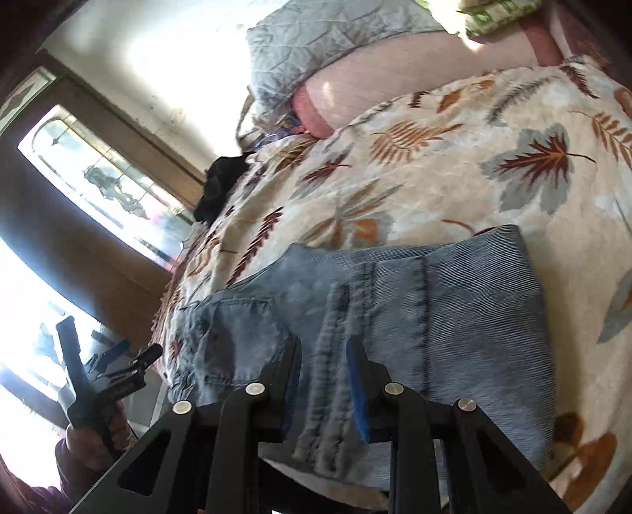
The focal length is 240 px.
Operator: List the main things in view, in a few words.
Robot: Bed, leaf-print bedding, pillows, jeans, windows, grippers, a hand
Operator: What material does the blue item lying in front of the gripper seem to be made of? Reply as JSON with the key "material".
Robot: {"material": "denim"}
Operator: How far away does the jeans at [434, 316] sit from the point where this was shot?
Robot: 15.3 cm
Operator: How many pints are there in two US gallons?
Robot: There are 16 US pints in two US gallons.
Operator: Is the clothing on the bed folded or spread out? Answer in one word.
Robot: Folded
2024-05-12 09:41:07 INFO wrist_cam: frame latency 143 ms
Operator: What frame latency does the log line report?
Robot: The log line reports a frame latency of 143 ms.
